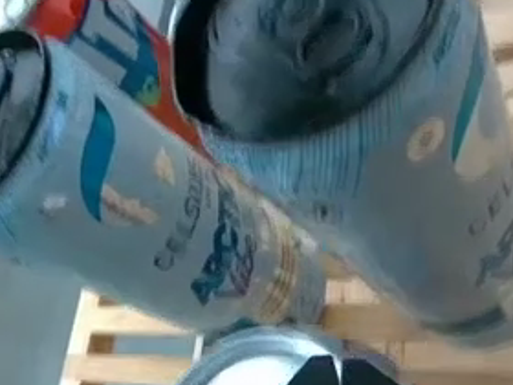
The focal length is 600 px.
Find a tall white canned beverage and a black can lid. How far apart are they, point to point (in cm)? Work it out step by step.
Tall white canned beverage: at (44, 169), depth ≈ 13.6 cm
Black can lid: at (305, 19), depth ≈ 10.2 cm
Difference across the image ≈ 6.2 cm
Depth difference = 13.6 - 10.2 = 3.4 cm
Total distance = √(difference across the image² + depth difference²) = √(6.2² + 3.4²) = 7.1 cm
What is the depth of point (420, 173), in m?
0.106
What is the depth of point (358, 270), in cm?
14.8
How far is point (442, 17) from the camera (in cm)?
9.1
